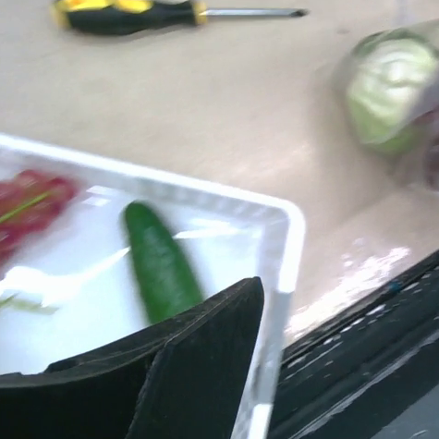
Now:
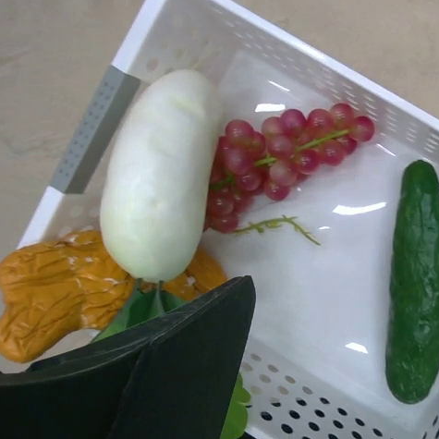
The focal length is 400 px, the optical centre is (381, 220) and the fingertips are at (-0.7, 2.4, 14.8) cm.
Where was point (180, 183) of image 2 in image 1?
out of view
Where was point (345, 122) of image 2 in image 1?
[38, 187]
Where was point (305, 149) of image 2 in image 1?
out of view
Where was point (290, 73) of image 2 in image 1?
out of view
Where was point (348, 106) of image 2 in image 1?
[36, 172]
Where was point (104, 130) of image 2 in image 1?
out of view
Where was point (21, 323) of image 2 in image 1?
out of view
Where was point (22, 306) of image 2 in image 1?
out of view
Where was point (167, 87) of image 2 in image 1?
out of view
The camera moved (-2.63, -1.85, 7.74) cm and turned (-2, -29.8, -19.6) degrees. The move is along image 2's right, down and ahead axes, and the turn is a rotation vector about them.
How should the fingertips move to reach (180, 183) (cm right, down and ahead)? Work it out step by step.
In image 1: out of view, so can't triangulate
Estimated depth ≈ 22.0 cm
Right of the camera = (x − centre x) × depth / focal length = (180 − 381) × 22.0 / 400 = -11.1 cm
Down from the camera = (y − centre y) × depth / focal length = (183 − 220) × 22.0 / 400 = -2.0 cm
Offset = (right, down, depth) − fingertips = (-11.1, -2.0, 22.0) − (-0.7, 2.4, 14.8) = (-10.4, -4.4, 7.2) cm
Between the fingers? no
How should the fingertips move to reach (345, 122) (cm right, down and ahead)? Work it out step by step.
In image 1: (38, 187)
Lens distortion: small, but the shift is too small to rely on once the turn is undone
Estimated depth ≈ 27.6 cm
Right of the camera = (x − centre x) × depth / focal length = (345 − 381) × 27.6 / 400 = -2.5 cm
Down from the camera = (y − centre y) × depth / focal length = (122 − 220) × 27.6 / 400 = -6.8 cm
Offset = (right, down, depth) − fingertips = (-2.5, -6.8, 27.6) − (-0.7, 2.4, 14.8) = (-1.8, -9.2, 12.8) cm
Between the fingers? no
